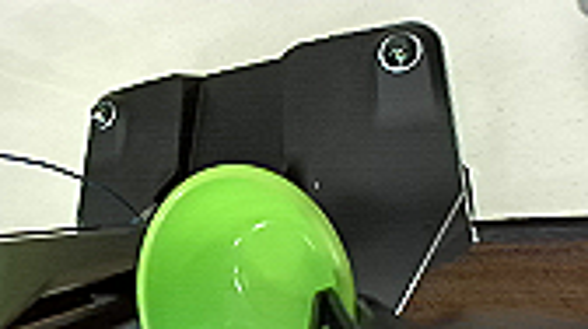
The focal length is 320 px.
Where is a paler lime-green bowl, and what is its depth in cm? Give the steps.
Position in the image: (243, 253)
Endpoints: (145, 246), (341, 246)
Span in the image = 341 - 145 = 196 px
Real span ~ 10.1 cm
Depth = focal length * real span / span in the image = 320 * 10.1 / 196 = 16.5 cm
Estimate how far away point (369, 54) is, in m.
0.440
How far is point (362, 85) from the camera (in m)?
0.436
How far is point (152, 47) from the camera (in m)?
0.970
